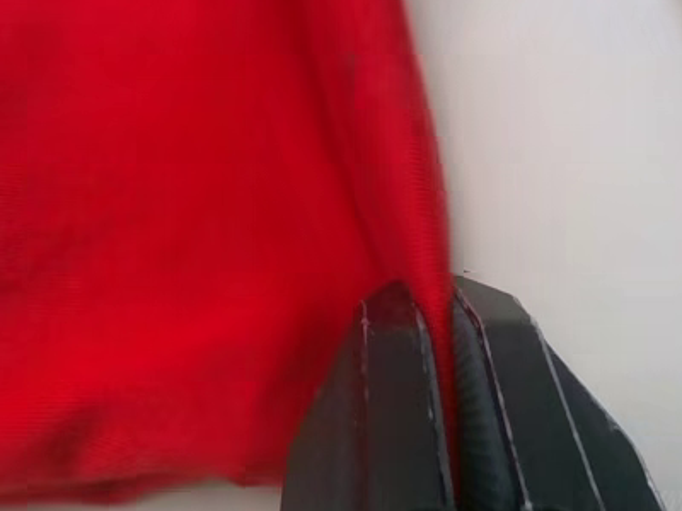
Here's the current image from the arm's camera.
What's the additional depth of the point at <69, 259> compared with the point at <399, 300> (inches)? Roughly is fine.
1 inch.

Hey, which is nearer the camera, the point at <387, 319> or the point at <41, 259>?
The point at <387, 319>.

How far off is the point at <62, 453> from whoever took this picture (inches)? Roughly is fine.
4 inches.

